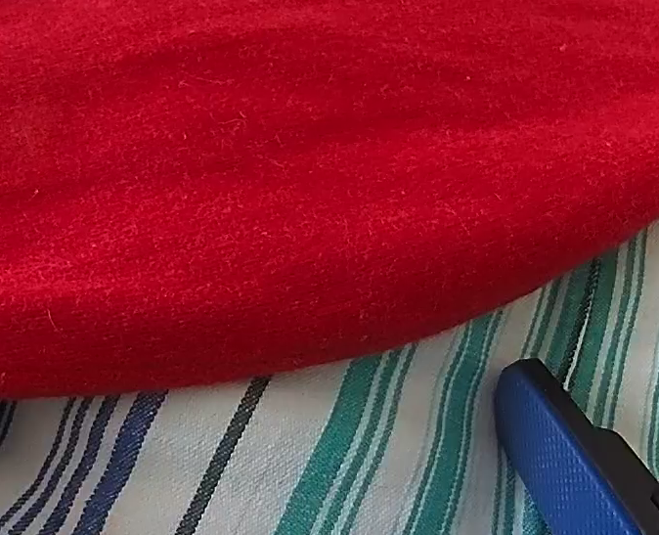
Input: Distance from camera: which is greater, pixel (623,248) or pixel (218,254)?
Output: pixel (623,248)
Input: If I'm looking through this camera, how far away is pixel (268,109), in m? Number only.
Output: 0.108
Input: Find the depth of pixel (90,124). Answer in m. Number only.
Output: 0.101
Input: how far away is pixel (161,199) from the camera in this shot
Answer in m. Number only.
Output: 0.095
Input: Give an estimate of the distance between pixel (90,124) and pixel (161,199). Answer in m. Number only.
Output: 0.022
